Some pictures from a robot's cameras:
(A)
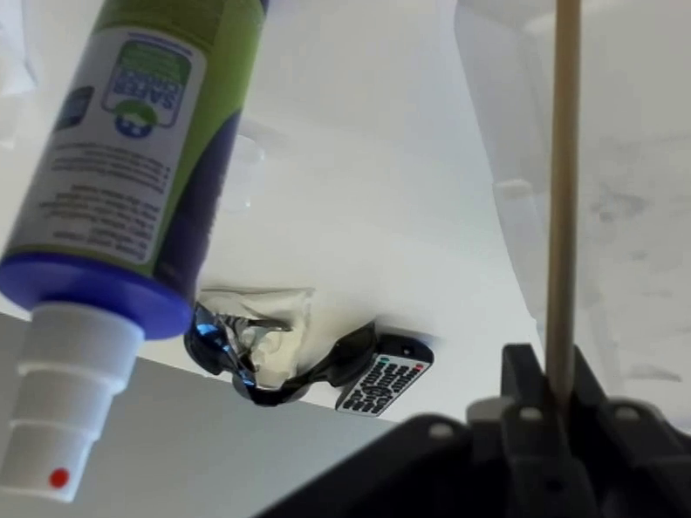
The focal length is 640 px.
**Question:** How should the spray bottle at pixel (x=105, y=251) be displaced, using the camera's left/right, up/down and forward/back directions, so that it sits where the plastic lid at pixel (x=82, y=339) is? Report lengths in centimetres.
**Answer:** 0.7 left; 2.2 down; 0.2 forward

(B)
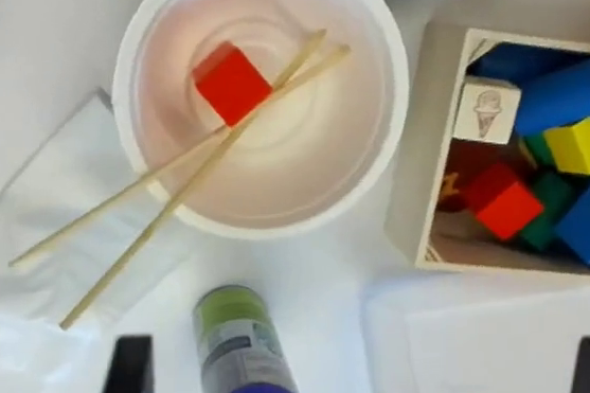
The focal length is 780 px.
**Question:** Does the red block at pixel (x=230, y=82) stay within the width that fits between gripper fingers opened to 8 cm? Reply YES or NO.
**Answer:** YES

